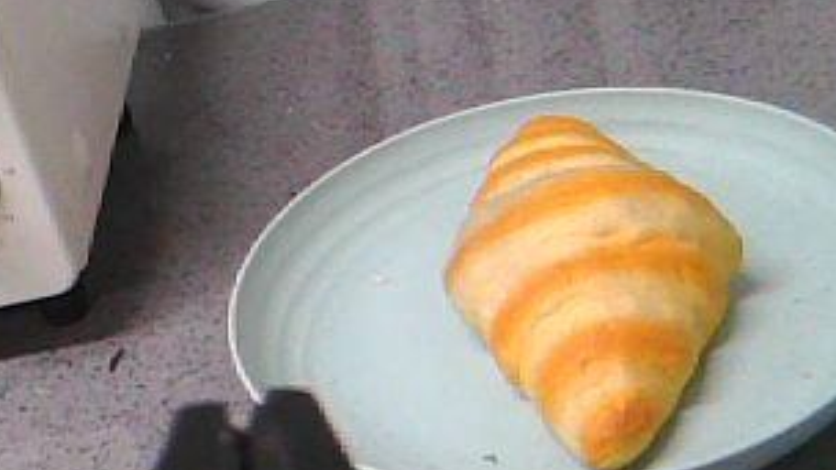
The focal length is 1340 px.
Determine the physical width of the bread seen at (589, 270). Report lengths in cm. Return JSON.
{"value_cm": 7.7}
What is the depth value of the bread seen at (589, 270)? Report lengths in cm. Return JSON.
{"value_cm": 36.2}
